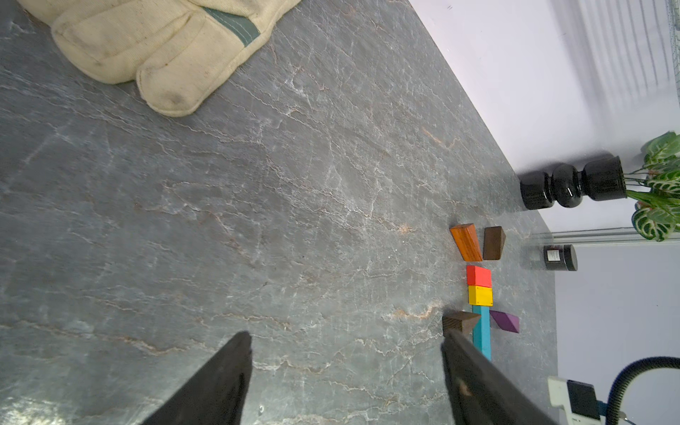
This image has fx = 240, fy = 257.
teleop check: sideways distance from claw to the yellow brick? Use cm.
Looks like 22.7 centimetres to the right.
Looking down the gripper's axis, how far ahead of the tips is the yellow brick? Use cm.
23.0 centimetres from the fingertips.
